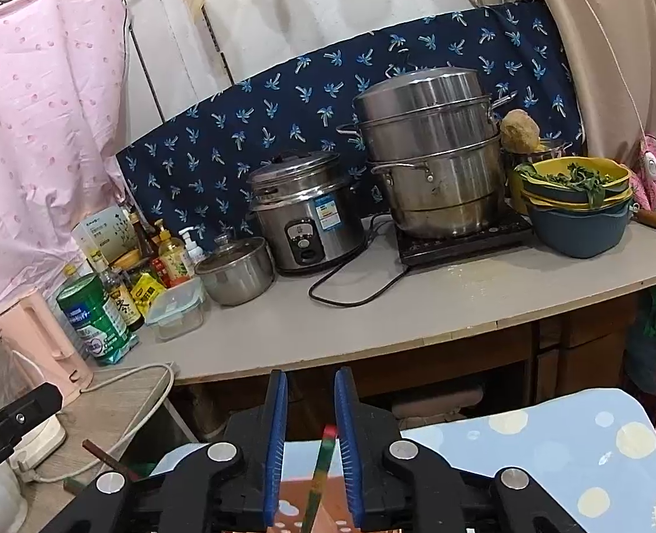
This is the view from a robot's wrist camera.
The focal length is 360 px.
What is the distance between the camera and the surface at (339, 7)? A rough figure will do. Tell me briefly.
Looks like 91 cm.

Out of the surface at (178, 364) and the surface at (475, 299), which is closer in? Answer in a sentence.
The surface at (475, 299) is closer.

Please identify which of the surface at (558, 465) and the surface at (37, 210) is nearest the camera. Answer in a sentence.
The surface at (558, 465) is nearer.

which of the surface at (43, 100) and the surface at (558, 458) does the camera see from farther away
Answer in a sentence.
The surface at (43, 100), it's more distant.

